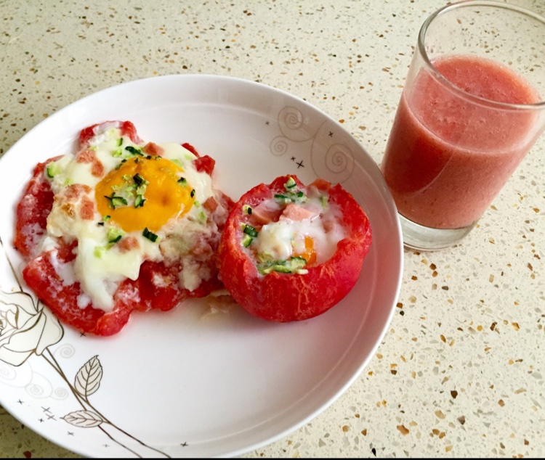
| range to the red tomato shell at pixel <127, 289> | 334 millimetres |
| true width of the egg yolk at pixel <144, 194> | 44 millimetres |
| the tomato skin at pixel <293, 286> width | 65 millimetres |
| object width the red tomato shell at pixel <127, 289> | 94 millimetres |
